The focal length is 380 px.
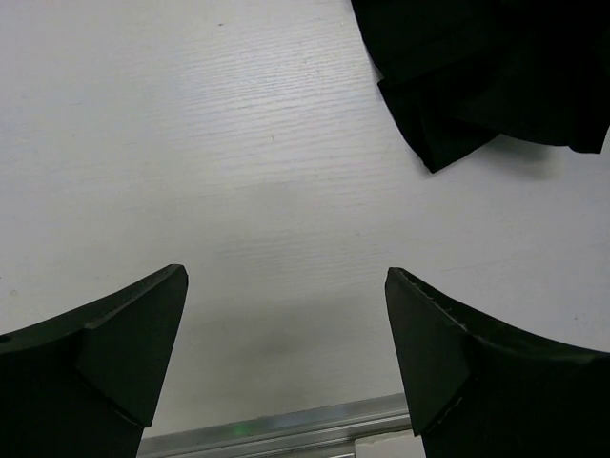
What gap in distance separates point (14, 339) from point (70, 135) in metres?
0.224

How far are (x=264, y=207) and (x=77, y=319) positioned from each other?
0.613ft

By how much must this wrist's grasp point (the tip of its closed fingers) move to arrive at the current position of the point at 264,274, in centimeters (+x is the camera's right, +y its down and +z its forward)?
(-1.9, 1.4, 12.7)

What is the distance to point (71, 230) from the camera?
0.867ft

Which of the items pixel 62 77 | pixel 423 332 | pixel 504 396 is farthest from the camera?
pixel 62 77

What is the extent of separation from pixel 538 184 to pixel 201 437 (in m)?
0.322

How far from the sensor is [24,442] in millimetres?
68

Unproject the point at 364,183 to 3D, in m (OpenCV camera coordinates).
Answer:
(0.049, -0.036, 0.272)

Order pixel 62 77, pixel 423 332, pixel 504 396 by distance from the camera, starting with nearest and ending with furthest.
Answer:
1. pixel 504 396
2. pixel 423 332
3. pixel 62 77

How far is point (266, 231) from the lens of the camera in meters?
0.273

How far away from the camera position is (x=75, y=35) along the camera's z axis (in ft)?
0.816

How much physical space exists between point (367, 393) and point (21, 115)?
32.1 cm

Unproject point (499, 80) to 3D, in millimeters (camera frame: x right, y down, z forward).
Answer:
(138, -104, 253)

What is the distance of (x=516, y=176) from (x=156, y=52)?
0.896ft

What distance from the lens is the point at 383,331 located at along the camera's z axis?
28.6 cm

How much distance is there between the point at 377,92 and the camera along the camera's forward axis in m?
0.265

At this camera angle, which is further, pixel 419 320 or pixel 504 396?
pixel 419 320

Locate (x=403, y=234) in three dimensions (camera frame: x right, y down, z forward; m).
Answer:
(0.079, 0.001, 0.278)

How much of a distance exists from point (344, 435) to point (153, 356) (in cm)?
22.9

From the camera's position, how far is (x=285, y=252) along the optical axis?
0.275 metres

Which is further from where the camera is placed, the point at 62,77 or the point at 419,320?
the point at 62,77

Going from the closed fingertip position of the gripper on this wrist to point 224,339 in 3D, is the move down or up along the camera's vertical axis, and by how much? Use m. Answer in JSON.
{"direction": "down", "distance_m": 0.063}

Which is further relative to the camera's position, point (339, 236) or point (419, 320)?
point (339, 236)

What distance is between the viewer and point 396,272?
136 mm

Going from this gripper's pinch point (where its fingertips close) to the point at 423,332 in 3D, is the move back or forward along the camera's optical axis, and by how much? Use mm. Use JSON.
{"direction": "back", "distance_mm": 45}

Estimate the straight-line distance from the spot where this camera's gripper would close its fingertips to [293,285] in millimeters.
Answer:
131

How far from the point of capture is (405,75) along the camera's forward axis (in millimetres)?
261
